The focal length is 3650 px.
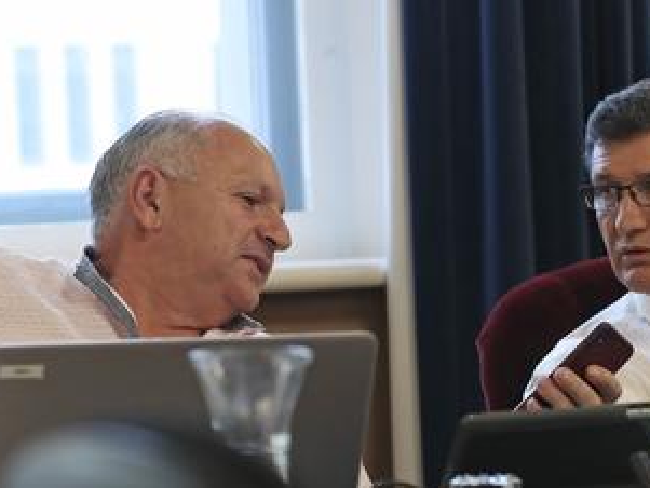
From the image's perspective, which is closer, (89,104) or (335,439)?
(335,439)

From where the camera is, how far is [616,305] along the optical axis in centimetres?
536

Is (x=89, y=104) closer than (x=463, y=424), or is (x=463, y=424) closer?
(x=463, y=424)

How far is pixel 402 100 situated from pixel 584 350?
1.20m

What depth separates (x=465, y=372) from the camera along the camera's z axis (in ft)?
20.5

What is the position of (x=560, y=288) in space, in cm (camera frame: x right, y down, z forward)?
(35, 7, 540)

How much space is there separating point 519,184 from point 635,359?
1.00 m

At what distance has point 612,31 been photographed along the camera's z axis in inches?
252

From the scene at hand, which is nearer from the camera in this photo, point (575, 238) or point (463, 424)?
point (463, 424)

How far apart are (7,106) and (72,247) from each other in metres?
0.27

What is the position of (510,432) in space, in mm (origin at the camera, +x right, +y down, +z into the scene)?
(165, 168, 3234)

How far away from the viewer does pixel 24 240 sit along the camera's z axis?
20.6 ft

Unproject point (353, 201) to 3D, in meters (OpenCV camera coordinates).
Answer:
(0.05, -0.08, 6.63)

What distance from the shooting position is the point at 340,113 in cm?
660

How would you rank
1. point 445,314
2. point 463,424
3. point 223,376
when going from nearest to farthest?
point 223,376, point 463,424, point 445,314

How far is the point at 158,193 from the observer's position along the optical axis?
5055mm

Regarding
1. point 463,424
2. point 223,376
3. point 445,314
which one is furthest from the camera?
point 445,314

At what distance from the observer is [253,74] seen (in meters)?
6.62

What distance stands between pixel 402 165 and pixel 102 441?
4.84m

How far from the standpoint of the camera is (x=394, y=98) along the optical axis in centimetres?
624

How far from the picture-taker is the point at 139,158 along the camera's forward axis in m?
5.08

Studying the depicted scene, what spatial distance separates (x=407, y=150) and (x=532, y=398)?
1744 millimetres

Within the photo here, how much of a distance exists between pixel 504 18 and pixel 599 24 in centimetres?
30
